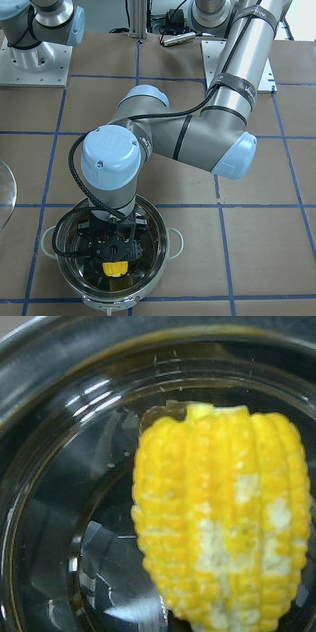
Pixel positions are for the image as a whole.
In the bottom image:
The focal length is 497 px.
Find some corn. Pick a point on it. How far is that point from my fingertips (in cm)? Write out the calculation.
Where the fingertips would meet: at (223, 630), depth ≈ 16.0 cm
Corn: at (223, 515), depth ≈ 12.6 cm
Forward = object depth - fingertip depth = 12.6 - 16.0 = -3.4 cm
Right of the fingertips ≈ -0.3 cm
Down from the fingertips ≈ -4.1 cm
Distance = sqrt(forward^2 + right^2 + down^2) = sqrt((-3.4)^2 + (-0.3)^2 + (-4.1)^2) = 5.3 cm
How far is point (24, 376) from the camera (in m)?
0.161
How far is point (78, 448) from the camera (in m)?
0.220
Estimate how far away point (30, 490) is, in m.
0.213
